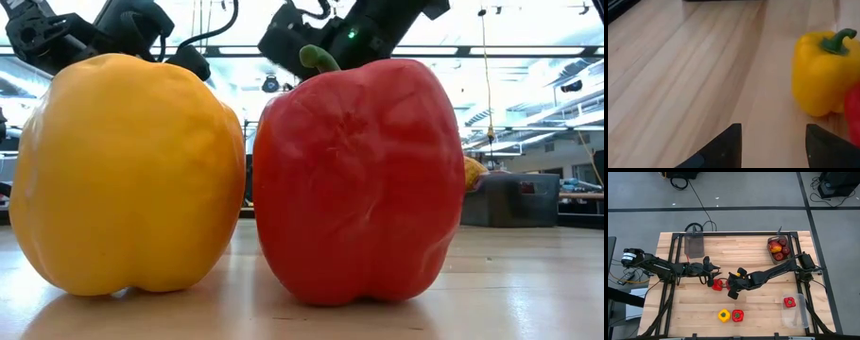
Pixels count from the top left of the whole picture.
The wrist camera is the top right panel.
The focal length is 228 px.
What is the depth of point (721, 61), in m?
0.315
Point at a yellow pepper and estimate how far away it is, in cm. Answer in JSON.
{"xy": [828, 73], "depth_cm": 19.1}
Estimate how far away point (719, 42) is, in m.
0.347
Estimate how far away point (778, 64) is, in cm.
30.8
